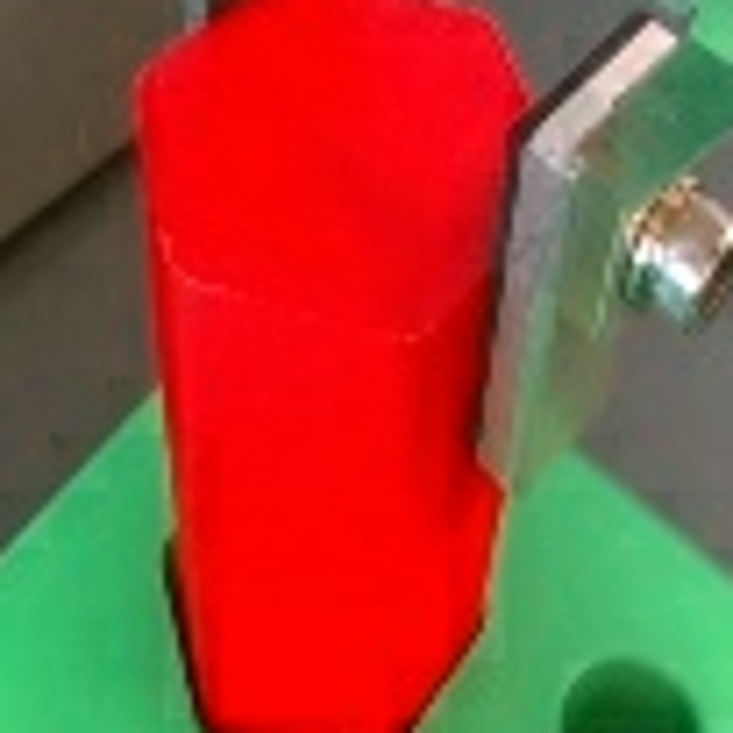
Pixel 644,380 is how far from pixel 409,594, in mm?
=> 143 mm.
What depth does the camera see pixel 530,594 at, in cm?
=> 18.0 cm.
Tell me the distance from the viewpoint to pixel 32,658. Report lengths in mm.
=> 173 mm.
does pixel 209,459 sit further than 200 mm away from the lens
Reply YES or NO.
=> NO.
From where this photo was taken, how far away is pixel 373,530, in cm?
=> 13.2 cm.
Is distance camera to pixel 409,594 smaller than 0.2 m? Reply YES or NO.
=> YES.
